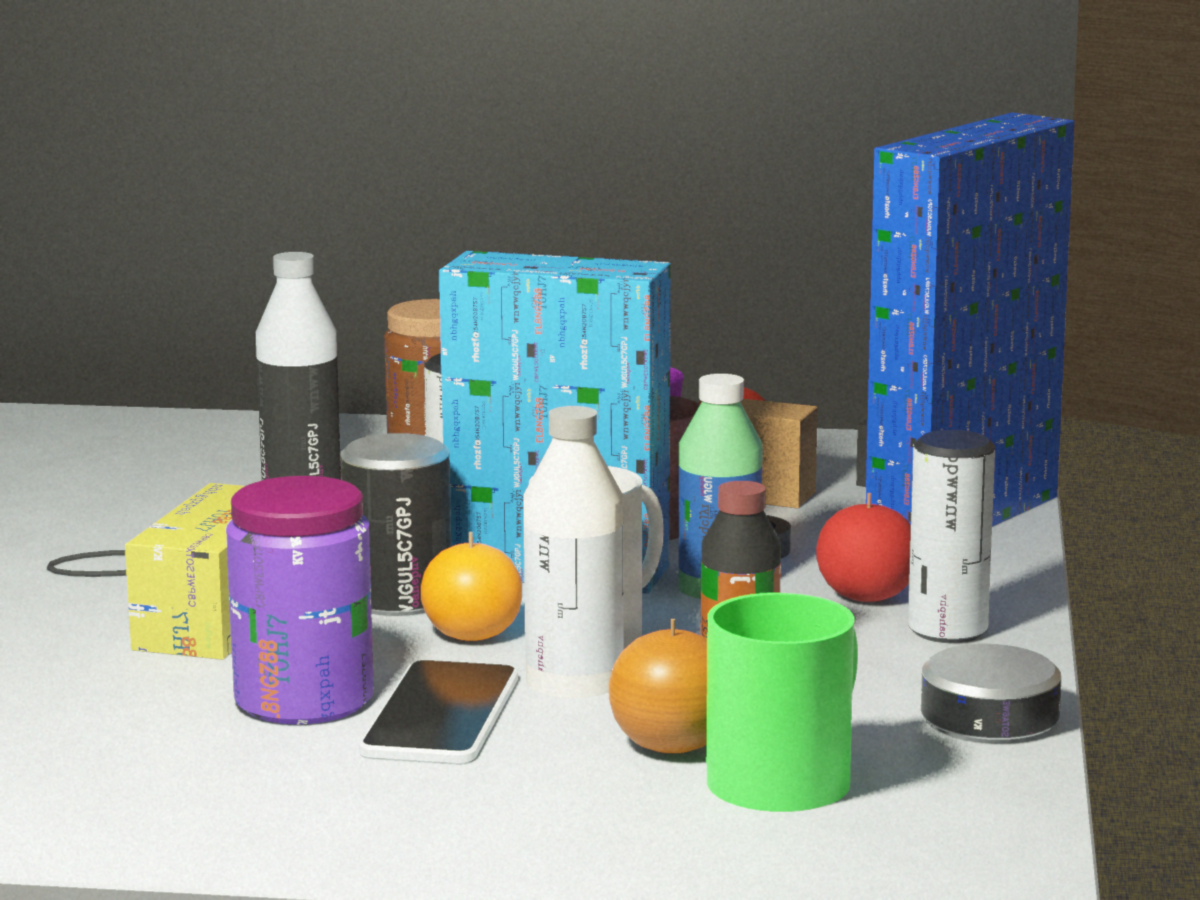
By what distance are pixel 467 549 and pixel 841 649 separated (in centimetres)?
34.9

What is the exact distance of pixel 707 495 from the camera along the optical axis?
1.926 meters

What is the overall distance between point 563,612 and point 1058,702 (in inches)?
12.18

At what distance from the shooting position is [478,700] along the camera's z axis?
1751 millimetres

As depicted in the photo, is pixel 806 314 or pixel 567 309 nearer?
pixel 567 309

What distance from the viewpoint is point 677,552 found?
2.045 metres

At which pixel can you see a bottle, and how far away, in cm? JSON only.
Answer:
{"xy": [297, 377], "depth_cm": 211.1}

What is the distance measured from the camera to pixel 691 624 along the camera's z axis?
1.902 metres

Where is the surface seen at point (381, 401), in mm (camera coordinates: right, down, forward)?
(-196, -43, 2528)

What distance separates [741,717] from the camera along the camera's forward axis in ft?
5.249

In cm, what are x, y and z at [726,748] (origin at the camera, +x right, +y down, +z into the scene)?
(7.2, 17.1, 161.3)

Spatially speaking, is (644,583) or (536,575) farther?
(644,583)

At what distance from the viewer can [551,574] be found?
1756mm

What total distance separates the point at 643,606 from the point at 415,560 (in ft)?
0.527

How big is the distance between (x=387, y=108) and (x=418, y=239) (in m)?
0.118

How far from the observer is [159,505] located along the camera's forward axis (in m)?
2.155

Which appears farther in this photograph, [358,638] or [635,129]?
[635,129]

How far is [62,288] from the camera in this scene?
253.5cm
